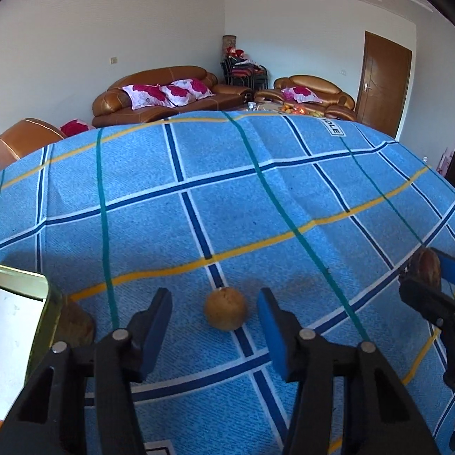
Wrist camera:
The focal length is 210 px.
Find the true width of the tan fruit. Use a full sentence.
The tan fruit is roughly 0.026 m across.

